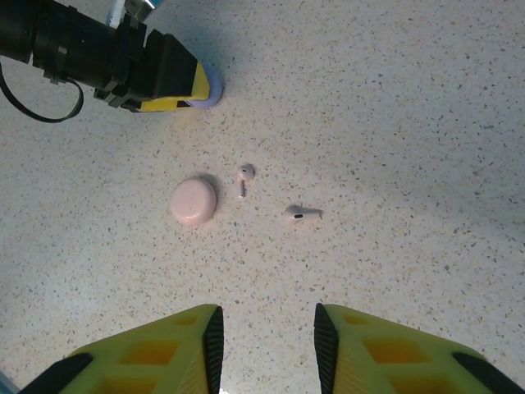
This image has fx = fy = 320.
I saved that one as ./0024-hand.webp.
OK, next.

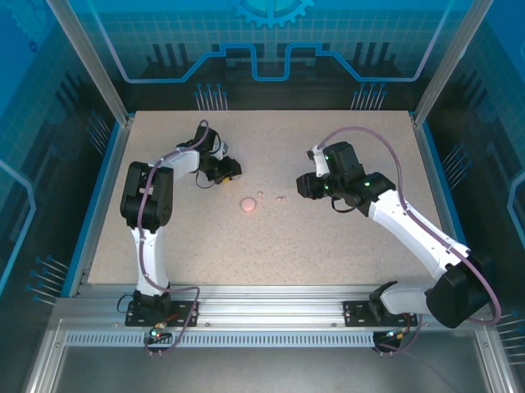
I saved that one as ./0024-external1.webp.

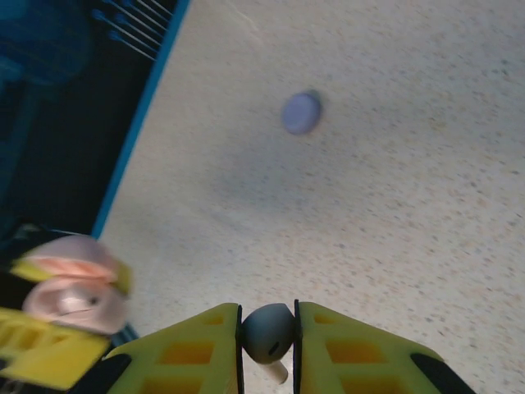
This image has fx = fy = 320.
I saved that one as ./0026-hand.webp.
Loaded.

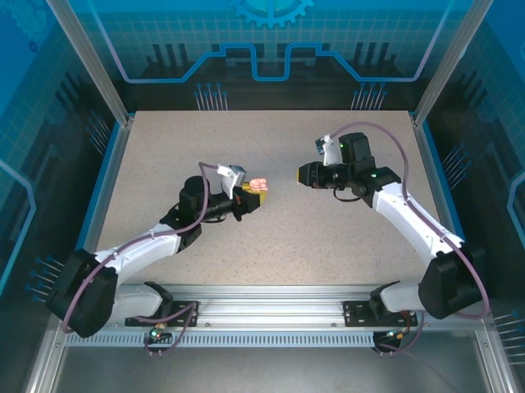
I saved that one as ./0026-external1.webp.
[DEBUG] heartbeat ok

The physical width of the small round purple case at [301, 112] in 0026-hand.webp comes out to 5.1 cm.
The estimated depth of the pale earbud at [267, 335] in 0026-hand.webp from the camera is 8.0 cm.
